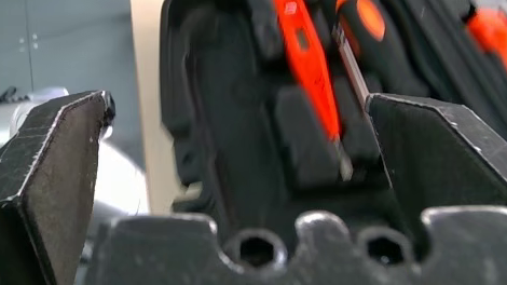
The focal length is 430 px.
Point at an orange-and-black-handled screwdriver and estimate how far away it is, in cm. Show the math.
Location: (306, 59)
Edge pixels: (301, 85), (329, 74)
Size in pixels = √((329 − 301)² + (85 − 74)²) = 30 px
Physical size ≈ 1.5 cm
Distance = focal length × physical size / size in pixels = 430 × 1.5 / 30 = 21.5 cm
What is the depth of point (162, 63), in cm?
22.3
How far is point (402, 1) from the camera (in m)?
0.239
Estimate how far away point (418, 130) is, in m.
0.081
